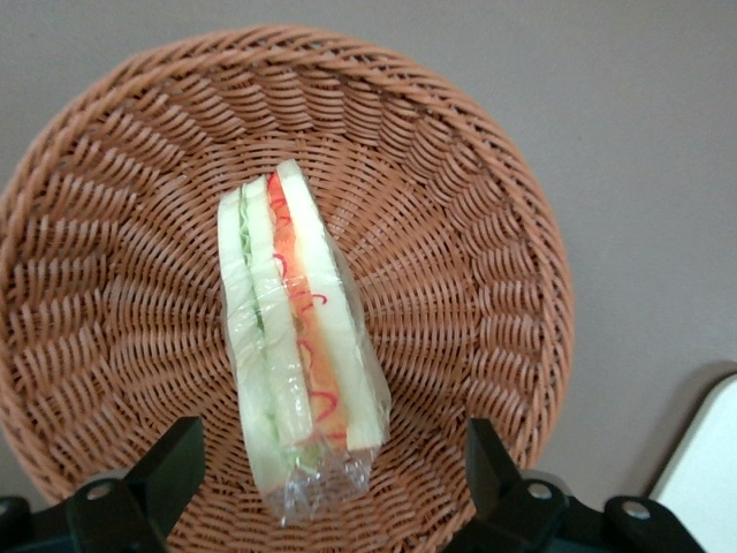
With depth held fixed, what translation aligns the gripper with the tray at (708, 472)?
Right: 23.7 cm, down: 9.5 cm

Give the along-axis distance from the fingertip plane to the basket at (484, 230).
About 9.0 cm

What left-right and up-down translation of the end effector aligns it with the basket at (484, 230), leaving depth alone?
Right: 7.4 cm, up: 6.6 cm

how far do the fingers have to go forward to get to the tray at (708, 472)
About 11.7 cm

